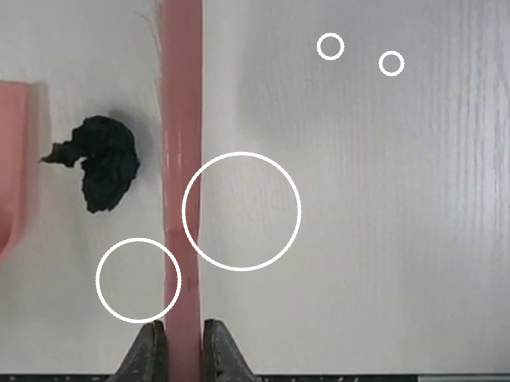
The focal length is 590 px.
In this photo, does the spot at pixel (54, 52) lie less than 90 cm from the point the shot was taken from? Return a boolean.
true

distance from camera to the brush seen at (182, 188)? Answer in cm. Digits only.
15.0

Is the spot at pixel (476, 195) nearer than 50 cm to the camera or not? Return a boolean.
true

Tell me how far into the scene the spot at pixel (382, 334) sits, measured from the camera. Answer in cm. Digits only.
38.2

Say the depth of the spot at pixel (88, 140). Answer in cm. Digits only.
35.3

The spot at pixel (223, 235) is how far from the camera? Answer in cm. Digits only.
38.1

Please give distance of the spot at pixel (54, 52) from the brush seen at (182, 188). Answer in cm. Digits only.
25.9

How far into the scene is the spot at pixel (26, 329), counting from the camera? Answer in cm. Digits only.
42.1

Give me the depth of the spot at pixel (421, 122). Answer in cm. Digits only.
34.9

